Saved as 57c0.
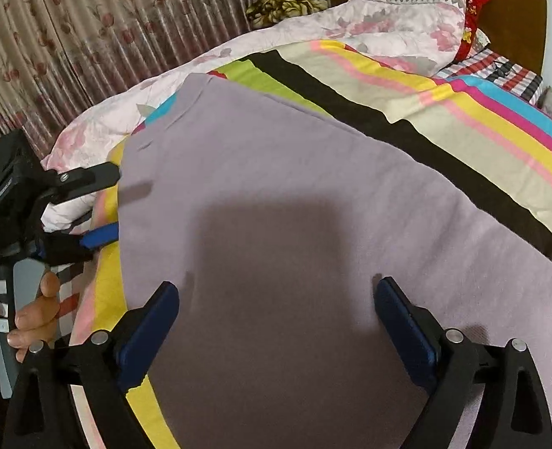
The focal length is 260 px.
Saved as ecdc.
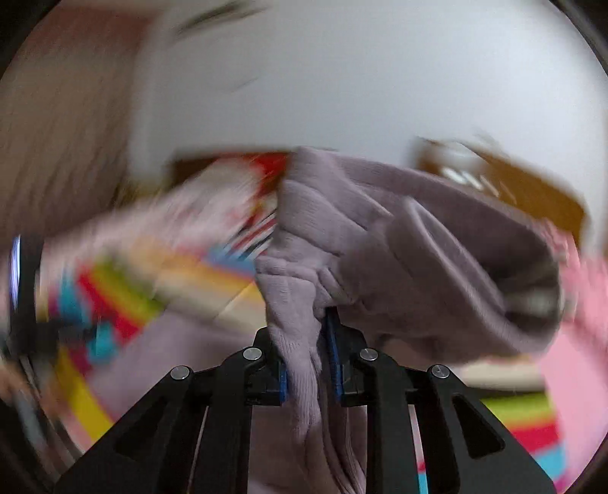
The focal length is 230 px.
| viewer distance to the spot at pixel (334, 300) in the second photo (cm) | 11 |
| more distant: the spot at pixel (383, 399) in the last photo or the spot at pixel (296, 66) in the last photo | spot at pixel (296, 66) in the last photo |
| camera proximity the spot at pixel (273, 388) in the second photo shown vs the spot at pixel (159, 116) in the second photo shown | spot at pixel (273, 388) in the second photo shown |
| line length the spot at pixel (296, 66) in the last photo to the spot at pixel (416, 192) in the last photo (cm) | 173 |
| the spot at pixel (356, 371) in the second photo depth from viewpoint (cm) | 8 |
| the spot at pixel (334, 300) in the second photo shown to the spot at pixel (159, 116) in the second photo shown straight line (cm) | 249 |
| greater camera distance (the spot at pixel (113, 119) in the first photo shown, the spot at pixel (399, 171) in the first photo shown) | spot at pixel (113, 119) in the first photo shown |
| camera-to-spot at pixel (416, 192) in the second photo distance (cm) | 12 |
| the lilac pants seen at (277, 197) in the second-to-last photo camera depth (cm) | 16 |
